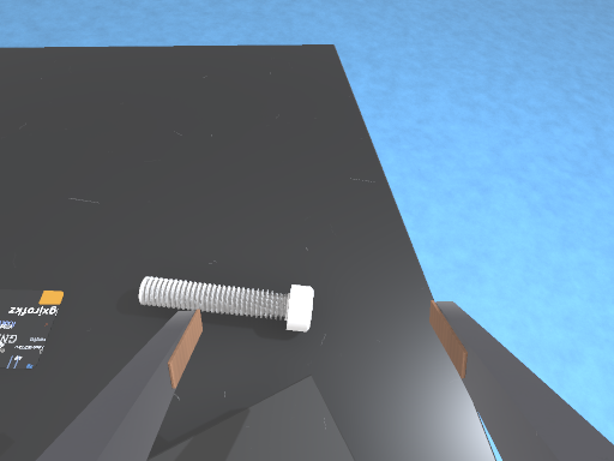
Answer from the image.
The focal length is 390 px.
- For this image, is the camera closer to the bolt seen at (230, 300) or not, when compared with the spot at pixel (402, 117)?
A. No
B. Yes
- B
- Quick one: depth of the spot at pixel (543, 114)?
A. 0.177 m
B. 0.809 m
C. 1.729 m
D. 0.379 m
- C
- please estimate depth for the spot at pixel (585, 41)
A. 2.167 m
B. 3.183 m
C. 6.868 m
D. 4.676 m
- A
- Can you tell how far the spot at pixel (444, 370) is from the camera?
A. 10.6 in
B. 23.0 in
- A
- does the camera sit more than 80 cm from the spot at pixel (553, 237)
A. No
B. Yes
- B
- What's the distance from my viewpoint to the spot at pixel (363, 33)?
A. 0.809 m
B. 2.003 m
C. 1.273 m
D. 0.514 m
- B
